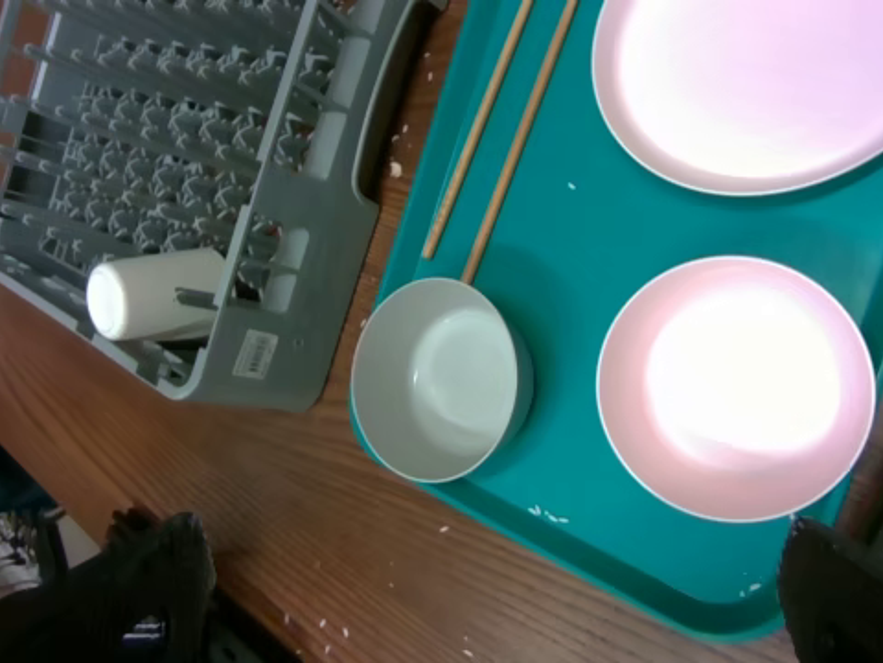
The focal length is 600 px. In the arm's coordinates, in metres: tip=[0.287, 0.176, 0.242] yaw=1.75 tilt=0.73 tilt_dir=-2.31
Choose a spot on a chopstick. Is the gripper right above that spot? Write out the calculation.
Chopstick: pixel (473, 129)
Spot straight below the gripper: (714, 456)
Gap right in the picture ≈ -0.150 m
Gap up in the picture ≈ 0.212 m
Picture right, in the arm's axes = (cos(yaw), sin(yaw)) = (cos(1.75), sin(1.75)) = (-0.178, 0.984)
Picture up, in the arm's axes = (-sin(yaw), cos(yaw)) = (-0.984, -0.178)
Move = gap right * picture right + gap up * picture up = -0.150 * (-0.178, 0.984) + 0.212 * (-0.984, -0.178) = (-0.182, -0.185) m
New position = tip + move = (0.287, 0.176) + (-0.182, -0.185) = (0.105, -0.009) m
Distance to move = sqrt((-0.182)^2 + (-0.185)^2) = 0.260 m
Lined up (within 0.02 m)? 0.260 >= 0.02, so no
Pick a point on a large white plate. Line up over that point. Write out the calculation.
Large white plate: pixel (760, 93)
Spot straight below the gripper: (714, 456)
Gap right in the picture ≈ 0.029 m
Gap up in the picture ≈ 0.191 m
Picture right, in the arm's axes = (cos(yaw), sin(yaw)) = (cos(1.75), sin(1.75)) = (-0.178, 0.984)
Picture up, in the arm's axes = (-sin(yaw), cos(yaw)) = (-0.984, -0.178)
Move = gap right * picture right + gap up * picture up = 0.029 * (-0.178, 0.984) + 0.191 * (-0.984, -0.178) = (-0.193, -0.005) m
New position = tip + move = (0.287, 0.176) + (-0.193, -0.005) = (0.094, 0.171) m
Distance to move = sqrt((-0.193)^2 + (-0.005)^2) = 0.193 m
Lined up before moving (within 0.02 m)? 0.193 >= 0.02, so no
